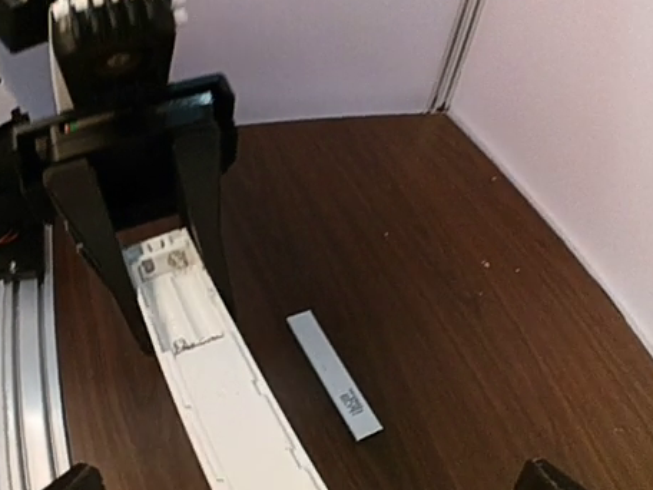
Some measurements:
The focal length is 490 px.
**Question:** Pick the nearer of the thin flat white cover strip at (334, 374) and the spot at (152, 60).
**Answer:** the spot at (152, 60)

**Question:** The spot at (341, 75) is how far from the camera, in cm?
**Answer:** 82.1 centimeters

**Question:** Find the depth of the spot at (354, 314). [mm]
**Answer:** 524 millimeters

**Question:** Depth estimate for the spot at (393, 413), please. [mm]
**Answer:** 449 millimeters

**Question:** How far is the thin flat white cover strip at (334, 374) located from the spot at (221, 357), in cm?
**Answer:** 33.1 centimeters

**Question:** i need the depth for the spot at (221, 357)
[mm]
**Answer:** 149 millimeters

